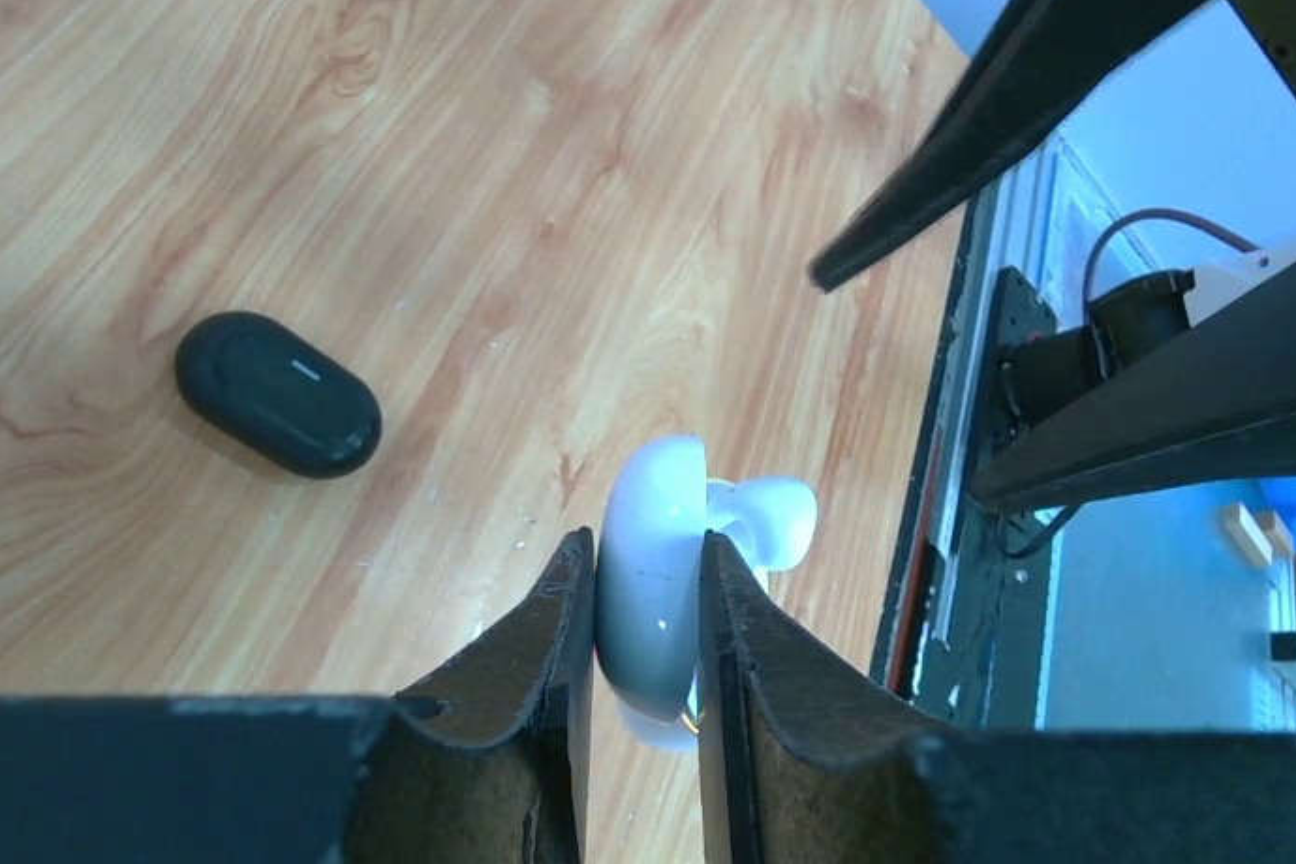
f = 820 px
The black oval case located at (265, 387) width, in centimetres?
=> Around 3.8 centimetres, I'd say.
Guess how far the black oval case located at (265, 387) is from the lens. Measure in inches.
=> Roughly 10.1 inches from the viewpoint.
